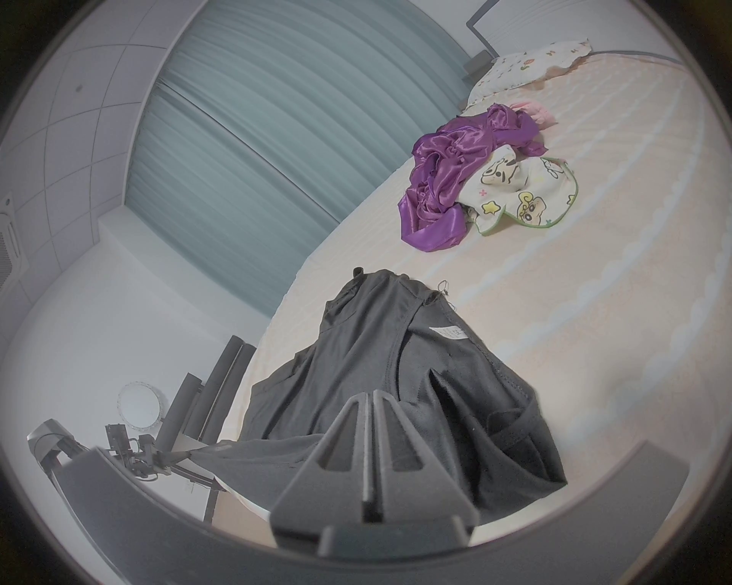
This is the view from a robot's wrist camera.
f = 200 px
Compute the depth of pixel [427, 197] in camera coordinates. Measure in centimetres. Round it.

roughly 28 centimetres

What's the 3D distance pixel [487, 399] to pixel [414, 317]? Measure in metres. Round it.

roughly 0.12 metres

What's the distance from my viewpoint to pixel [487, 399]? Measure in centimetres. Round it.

roughly 11 centimetres

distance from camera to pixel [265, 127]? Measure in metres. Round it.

roughly 1.15 metres

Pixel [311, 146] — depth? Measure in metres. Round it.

roughly 1.27 metres

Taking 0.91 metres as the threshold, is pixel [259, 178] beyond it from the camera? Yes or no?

yes

